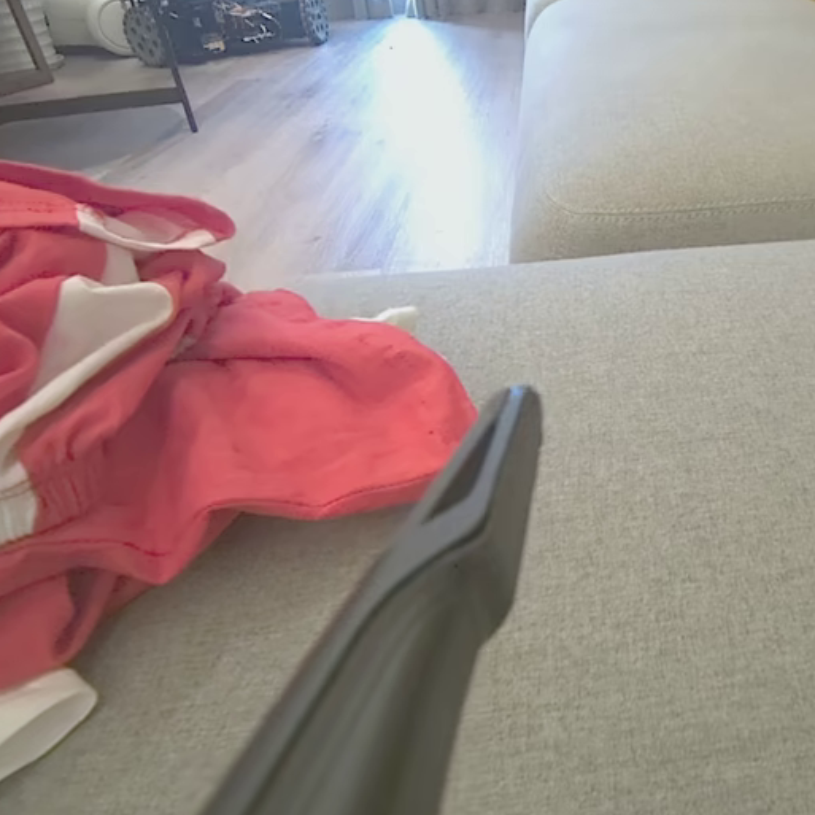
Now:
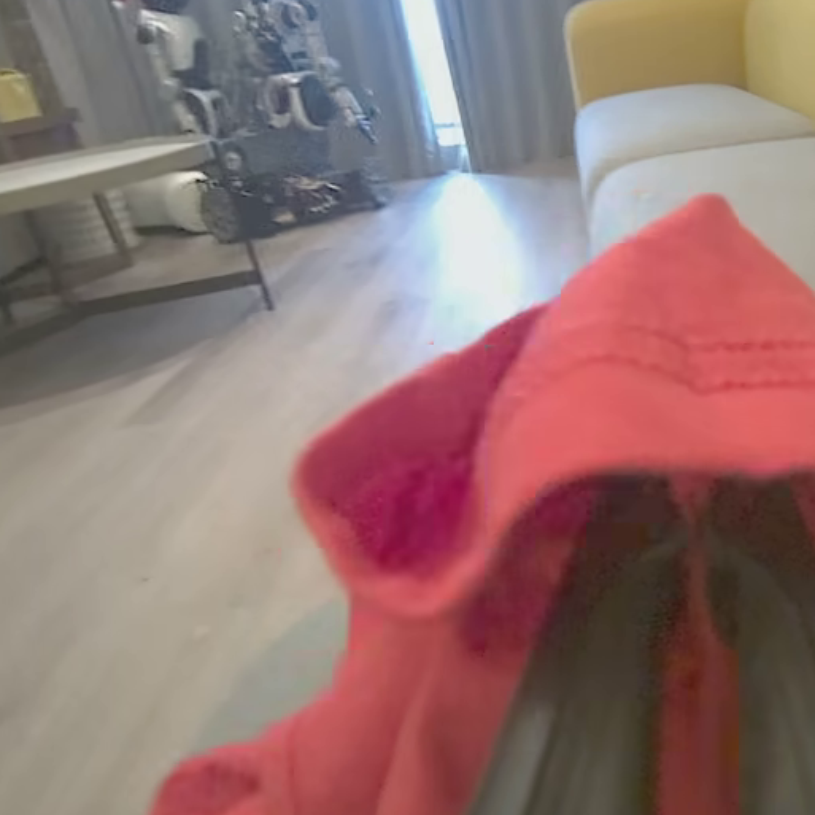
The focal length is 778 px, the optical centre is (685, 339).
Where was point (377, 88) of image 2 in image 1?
out of view
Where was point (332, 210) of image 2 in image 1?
[267, 42]
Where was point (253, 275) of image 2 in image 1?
[175, 94]
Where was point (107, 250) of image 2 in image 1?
[24, 65]
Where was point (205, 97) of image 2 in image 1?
out of view
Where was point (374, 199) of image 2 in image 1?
[312, 35]
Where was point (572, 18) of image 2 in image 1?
out of view
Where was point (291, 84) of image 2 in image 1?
out of view
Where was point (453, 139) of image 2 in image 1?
out of view
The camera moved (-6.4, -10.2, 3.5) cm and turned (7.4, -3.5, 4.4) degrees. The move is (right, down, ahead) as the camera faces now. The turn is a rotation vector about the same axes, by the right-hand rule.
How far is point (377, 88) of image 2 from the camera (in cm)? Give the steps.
Same point in image 1: out of view, so can't triangulate
Depth by eye ≈ 347.2 cm
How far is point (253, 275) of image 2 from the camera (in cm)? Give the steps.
Same point in image 1: (175, 94)
Lens distortion: too large to triangulate
Depth by eye ≈ 205.9 cm
